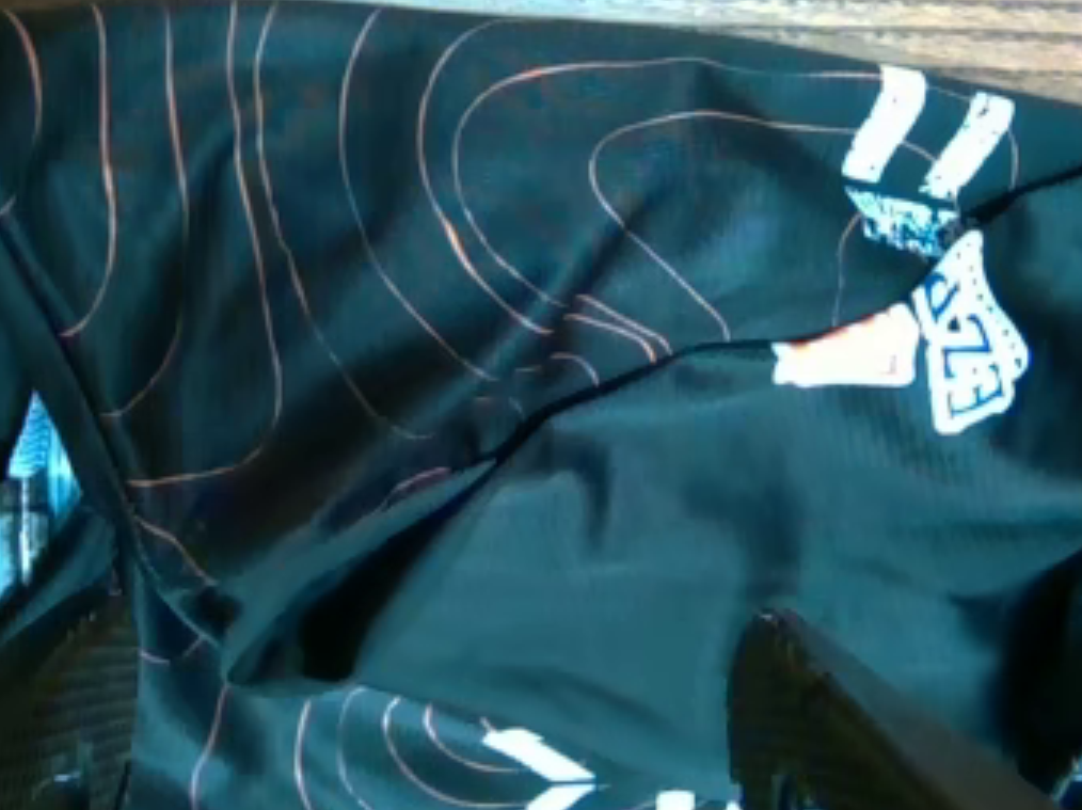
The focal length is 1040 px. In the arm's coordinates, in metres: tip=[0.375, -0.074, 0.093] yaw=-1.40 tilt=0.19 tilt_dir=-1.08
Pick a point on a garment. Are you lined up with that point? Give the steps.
Garment: at (408, 273)
Spot straight below the gripper: (349, 305)
Offset right in the image: about 0.010 m
Offset up in the image: about 0.004 m
Image right, in the arm's axes = (cos(yaw), sin(yaw)) = (cos(-1.40), sin(-1.40)) = (0.170, -0.985)
Image up, in the arm's axes = (-sin(yaw), cos(yaw)) = (0.985, 0.170)
Move = offset right * image right + offset up * image up = 0.010 * (0.170, -0.985) + 0.004 * (0.985, 0.170) = (0.006, -0.009) m
Goal = tip + move = (0.375, -0.074) + (0.006, -0.009) = (0.381, -0.083) m
Distance to move = sqrt(0.006^2 + (-0.009)^2) = 0.011 m
Lined up (within 0.02 m)? 0.011 < 0.02, so yes
